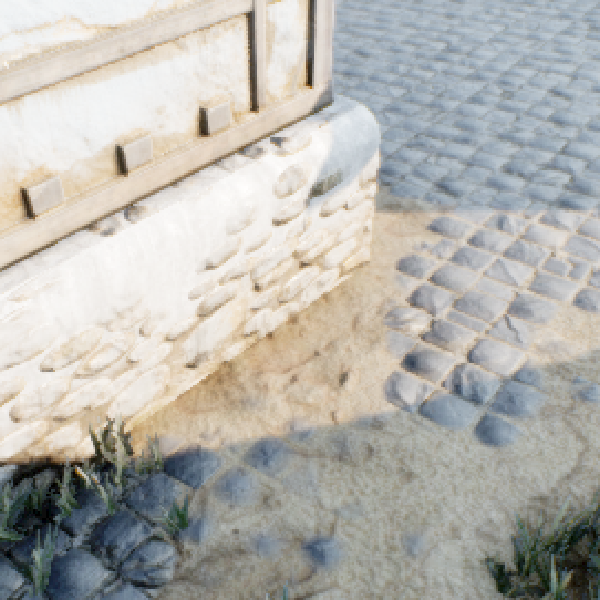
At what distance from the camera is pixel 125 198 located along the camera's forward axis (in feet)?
10.1

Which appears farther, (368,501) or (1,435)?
(368,501)

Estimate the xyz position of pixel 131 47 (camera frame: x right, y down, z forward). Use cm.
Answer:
(-68, -99, 282)

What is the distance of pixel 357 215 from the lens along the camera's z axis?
4.19 meters

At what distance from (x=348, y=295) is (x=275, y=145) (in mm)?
1087

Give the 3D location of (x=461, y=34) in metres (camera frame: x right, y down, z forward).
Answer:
(1.62, -2.73, 7.86)

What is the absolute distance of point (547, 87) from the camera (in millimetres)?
6693

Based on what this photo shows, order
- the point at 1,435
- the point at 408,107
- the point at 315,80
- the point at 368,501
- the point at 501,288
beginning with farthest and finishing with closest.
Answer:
the point at 408,107 → the point at 501,288 → the point at 315,80 → the point at 368,501 → the point at 1,435

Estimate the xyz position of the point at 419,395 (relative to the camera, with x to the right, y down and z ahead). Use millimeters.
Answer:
(576, 487, 3613)

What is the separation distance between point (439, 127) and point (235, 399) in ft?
11.4

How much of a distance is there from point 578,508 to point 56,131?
2.65 m

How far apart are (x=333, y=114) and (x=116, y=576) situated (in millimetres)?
2545

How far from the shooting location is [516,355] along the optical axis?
3.86 metres

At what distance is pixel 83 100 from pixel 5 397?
122 cm

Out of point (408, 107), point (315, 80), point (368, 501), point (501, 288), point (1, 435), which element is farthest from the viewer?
point (408, 107)

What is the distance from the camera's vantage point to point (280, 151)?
3547 millimetres

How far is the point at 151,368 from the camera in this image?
3.32 meters

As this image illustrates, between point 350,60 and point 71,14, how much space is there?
5.08 m

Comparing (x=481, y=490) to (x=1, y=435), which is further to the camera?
(x=481, y=490)

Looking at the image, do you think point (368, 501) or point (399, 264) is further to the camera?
point (399, 264)

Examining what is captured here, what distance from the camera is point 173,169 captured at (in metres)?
3.24

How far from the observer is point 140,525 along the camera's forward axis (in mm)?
2943

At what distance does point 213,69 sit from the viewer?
3.26 metres
